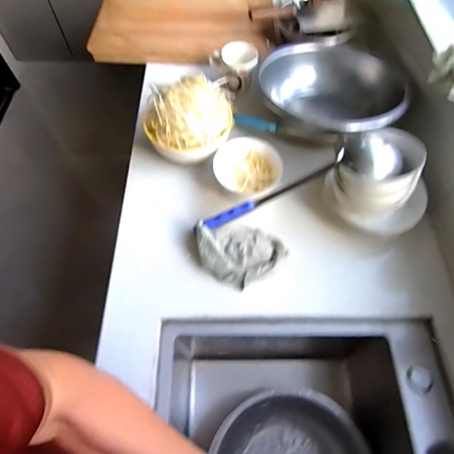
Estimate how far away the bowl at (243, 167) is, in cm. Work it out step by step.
Edge pixels: (212, 167), (283, 167)
Actual size: about 14.0 cm
Size in the image = 283 - 212 = 71 px
Focal length: about 330 px
Distance = focal length * actual size / size in the image = 330 * 14.0 / 71 = 65.1 cm
